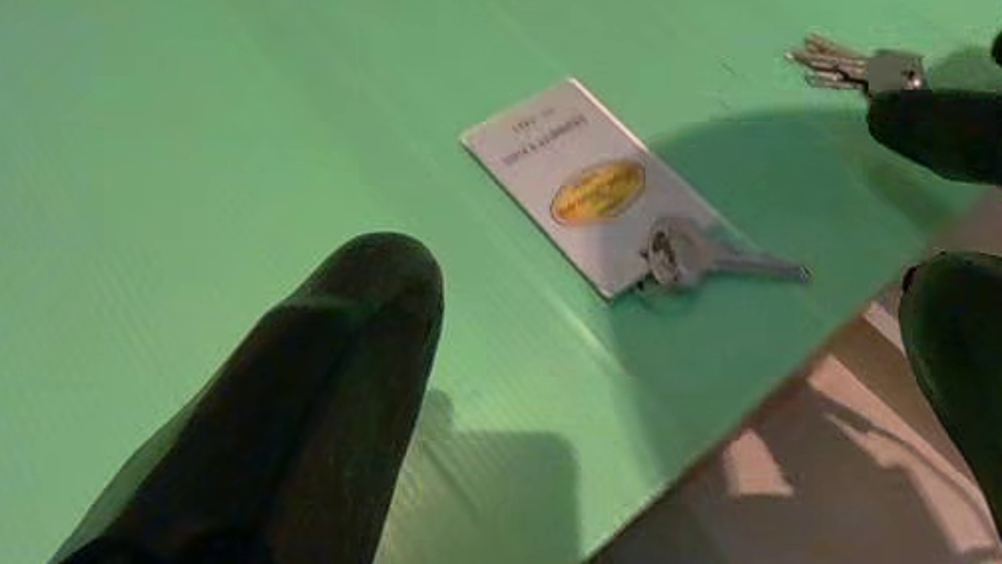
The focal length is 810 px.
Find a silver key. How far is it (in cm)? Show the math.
Pixel: (833, 66)
Opposite edges: (787, 54), (924, 81)
Size in the image = √((924 - 787)² + (81 - 54)²) = 140 px
Real size ≈ 5.1 cm
Depth = focal length · real size / size in the image = 810 · 5.1 / 140 = 29.5 cm
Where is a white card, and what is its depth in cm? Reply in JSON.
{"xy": [558, 152], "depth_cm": 27.9}
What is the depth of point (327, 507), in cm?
6.7
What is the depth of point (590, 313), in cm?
25.0
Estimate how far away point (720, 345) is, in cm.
24.9
